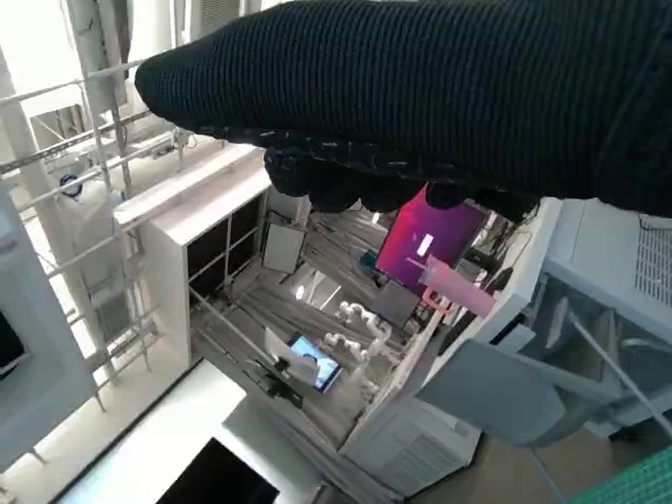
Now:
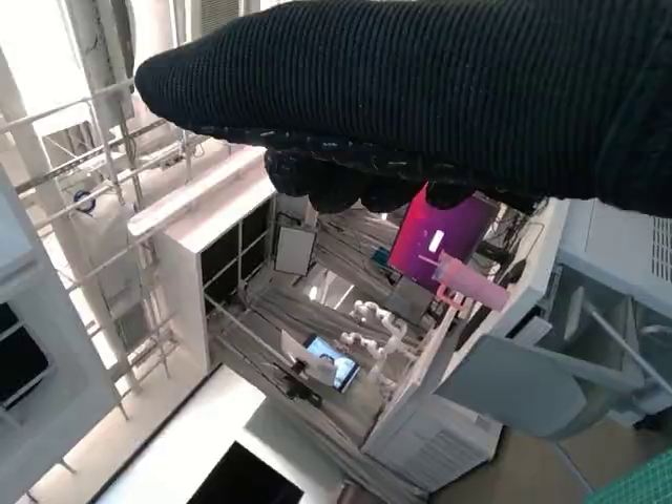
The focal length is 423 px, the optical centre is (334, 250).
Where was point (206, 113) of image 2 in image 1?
on the gripper
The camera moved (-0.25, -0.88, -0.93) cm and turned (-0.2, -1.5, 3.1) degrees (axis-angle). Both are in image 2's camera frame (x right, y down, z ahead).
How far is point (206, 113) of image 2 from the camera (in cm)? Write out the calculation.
Match in image 1: it moves with the camera, so can't triangulate
Depth ≈ 8.2 cm
